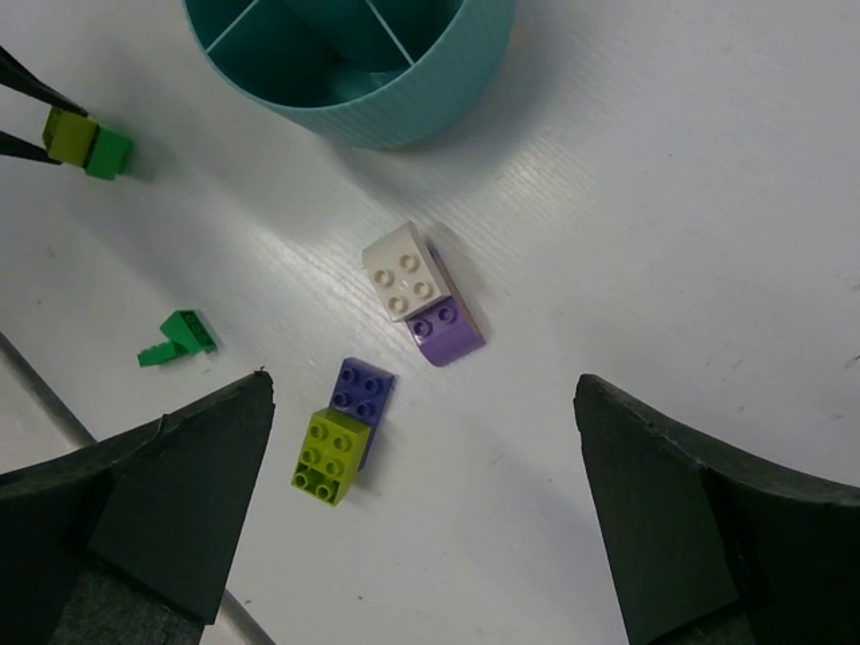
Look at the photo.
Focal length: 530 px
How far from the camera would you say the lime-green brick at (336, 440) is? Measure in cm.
About 30.5cm
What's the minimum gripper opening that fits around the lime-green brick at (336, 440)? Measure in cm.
About 3.4cm
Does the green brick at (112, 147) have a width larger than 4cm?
No
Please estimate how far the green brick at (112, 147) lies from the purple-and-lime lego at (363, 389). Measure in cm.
About 23.4cm
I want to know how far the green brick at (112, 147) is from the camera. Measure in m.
About 0.348m
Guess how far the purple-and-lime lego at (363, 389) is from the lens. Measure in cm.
About 31.8cm
